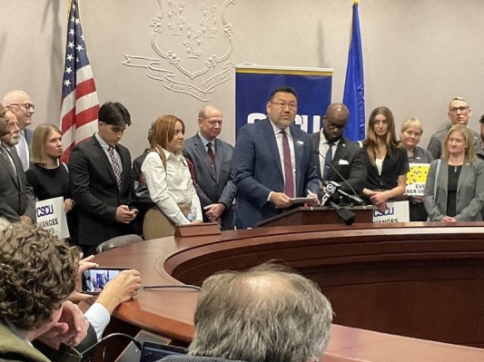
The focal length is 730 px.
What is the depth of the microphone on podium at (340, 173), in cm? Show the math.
Edges: (338, 144), (338, 203)
Physical size ≈ 32.3 cm
Apparent size = 203 − 144 = 59 px
Distance = focal length × physical size ÷ apparent size = 730 × 32.3 ÷ 59 = 399.6 cm
